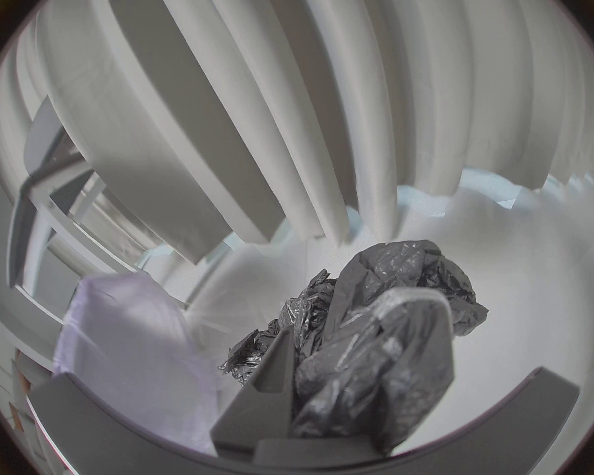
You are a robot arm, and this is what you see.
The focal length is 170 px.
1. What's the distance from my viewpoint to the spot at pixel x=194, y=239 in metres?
0.398 m
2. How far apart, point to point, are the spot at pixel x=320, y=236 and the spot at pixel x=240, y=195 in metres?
0.179 m
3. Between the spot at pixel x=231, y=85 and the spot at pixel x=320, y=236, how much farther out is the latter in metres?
0.223 m
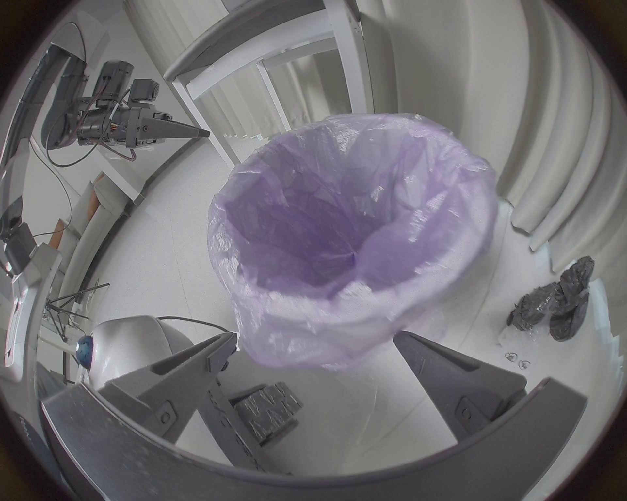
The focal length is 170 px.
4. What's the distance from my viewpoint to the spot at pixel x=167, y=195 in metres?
1.054 m
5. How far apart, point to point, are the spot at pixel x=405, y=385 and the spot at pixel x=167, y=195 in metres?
1.698 m
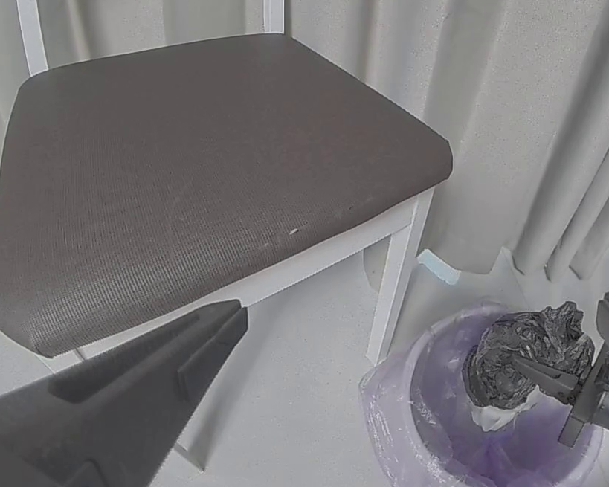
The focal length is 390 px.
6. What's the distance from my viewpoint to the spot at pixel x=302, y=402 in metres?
0.624 m
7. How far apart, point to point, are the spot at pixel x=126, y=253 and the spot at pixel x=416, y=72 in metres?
0.354 m
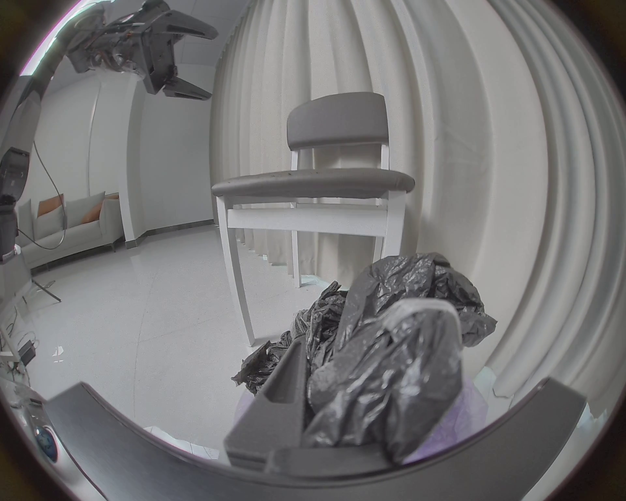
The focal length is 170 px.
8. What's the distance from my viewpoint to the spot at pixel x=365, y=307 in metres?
0.068 m
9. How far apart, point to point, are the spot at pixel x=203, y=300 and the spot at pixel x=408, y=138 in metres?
0.938 m
